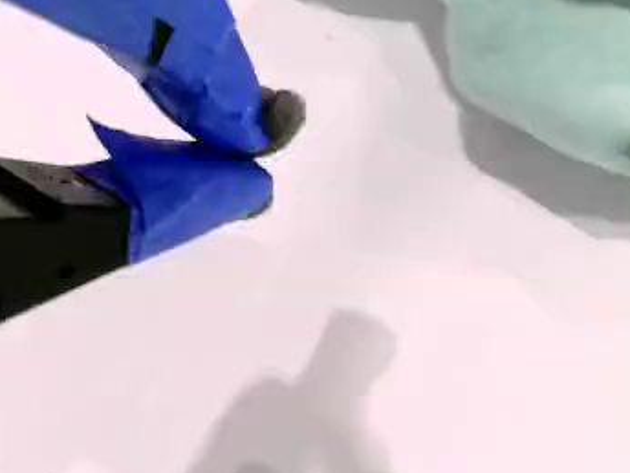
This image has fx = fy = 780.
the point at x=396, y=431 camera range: 137 millimeters
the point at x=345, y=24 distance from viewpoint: 184 millimeters
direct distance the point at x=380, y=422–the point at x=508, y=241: 42 millimeters
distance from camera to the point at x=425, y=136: 159 millimeters
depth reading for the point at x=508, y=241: 140 millimeters
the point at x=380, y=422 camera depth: 140 millimeters
